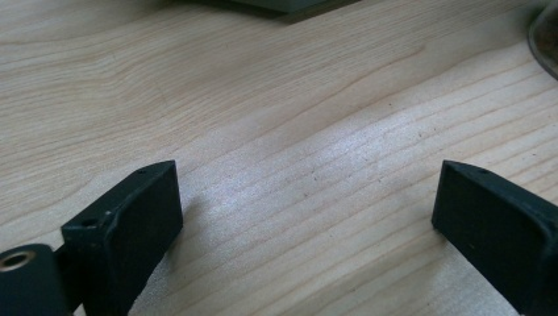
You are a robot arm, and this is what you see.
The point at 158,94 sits 12.4 cm from the camera.
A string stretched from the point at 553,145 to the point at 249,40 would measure 13.7 cm.
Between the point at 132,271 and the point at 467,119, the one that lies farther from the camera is the point at 467,119.
